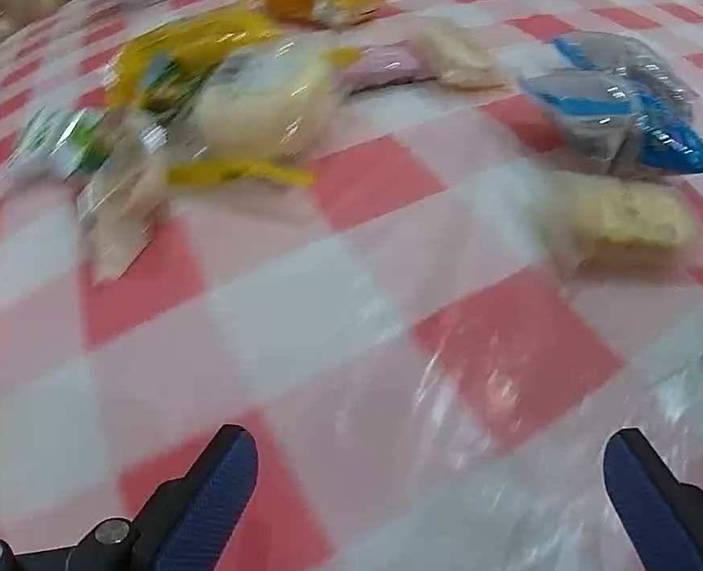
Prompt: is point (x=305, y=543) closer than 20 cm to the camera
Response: Yes.

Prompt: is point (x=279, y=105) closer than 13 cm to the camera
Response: No.

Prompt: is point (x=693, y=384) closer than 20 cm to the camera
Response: Yes.

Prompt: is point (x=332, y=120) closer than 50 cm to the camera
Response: Yes.

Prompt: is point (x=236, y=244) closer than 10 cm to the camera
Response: No.

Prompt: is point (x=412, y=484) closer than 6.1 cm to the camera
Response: No.

